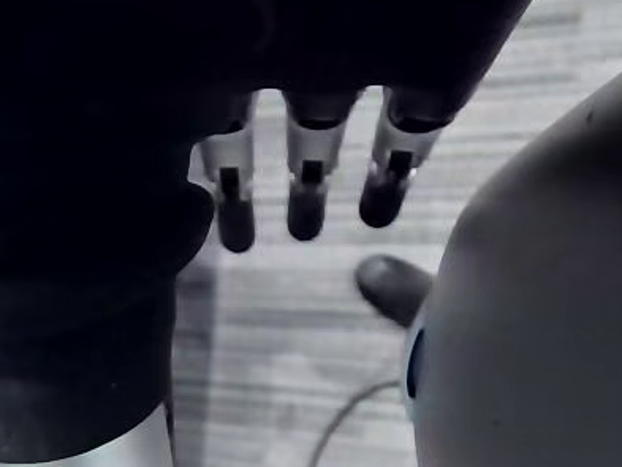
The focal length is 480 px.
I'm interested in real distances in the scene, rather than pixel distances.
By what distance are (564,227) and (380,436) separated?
52.1 cm

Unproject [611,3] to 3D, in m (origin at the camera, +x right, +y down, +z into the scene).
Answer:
(0.330, -0.249, 0.577)

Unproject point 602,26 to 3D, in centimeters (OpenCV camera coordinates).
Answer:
(31.9, -22.5, 57.5)

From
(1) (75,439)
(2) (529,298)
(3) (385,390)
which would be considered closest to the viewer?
(1) (75,439)

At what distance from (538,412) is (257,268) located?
0.54 m

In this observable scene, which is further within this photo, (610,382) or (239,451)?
(239,451)

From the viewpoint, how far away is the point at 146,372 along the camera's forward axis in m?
0.06

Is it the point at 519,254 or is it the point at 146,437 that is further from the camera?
the point at 519,254

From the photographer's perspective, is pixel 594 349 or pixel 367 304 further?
pixel 367 304

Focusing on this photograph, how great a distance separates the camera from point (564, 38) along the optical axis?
58.3 centimetres

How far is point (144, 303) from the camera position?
60 mm

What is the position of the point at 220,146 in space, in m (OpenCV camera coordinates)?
(-0.024, -0.022, 0.127)

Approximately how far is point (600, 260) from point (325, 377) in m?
0.53

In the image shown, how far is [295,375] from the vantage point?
58.2cm

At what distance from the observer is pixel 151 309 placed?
62 mm

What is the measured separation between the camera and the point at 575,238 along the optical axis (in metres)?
0.08

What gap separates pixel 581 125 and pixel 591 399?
0.174ft

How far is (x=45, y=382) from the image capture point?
54mm

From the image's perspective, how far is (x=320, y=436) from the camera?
55.9 cm

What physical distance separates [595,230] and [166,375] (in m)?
0.07

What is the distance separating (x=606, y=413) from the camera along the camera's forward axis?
0.09 metres

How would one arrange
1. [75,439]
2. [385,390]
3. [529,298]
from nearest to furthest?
[75,439] < [529,298] < [385,390]

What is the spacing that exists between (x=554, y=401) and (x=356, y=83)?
0.07m
